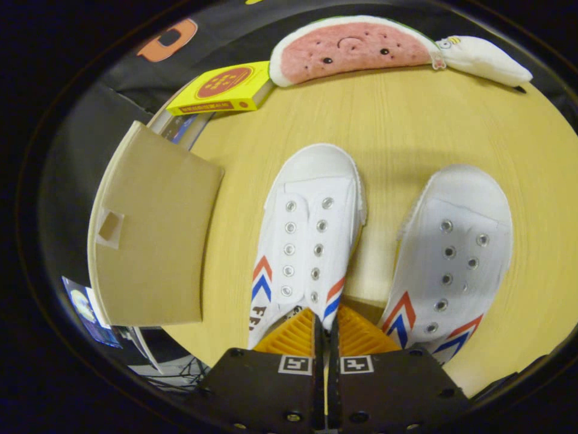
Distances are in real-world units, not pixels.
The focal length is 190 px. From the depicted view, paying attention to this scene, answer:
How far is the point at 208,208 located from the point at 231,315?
16.7 centimetres

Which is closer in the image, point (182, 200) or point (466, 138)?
point (466, 138)

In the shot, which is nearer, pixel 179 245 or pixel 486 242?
pixel 486 242

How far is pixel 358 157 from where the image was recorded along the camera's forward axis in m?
0.181

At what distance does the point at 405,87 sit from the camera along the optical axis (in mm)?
182

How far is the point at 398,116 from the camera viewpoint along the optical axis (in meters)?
0.174

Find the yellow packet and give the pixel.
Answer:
[220,90]

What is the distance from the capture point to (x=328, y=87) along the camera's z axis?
0.250m

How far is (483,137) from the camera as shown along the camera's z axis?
11.0 centimetres

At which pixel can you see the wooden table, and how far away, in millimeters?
[422, 126], 154 millimeters

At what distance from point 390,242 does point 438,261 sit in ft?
0.185

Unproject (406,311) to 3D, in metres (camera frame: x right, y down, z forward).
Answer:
(0.066, 0.065, 0.086)

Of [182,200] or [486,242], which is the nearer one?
[486,242]

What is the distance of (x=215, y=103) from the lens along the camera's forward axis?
288 millimetres

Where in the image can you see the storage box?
(151, 229)

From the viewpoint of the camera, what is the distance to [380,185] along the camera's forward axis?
6.31 inches

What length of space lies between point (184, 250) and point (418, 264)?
0.840ft

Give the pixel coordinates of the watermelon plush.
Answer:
[356, 48]

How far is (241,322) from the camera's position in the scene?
19.5cm

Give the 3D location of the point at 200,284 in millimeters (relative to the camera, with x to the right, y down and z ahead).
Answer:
(-133, 107, 243)

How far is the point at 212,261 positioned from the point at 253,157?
17.3cm
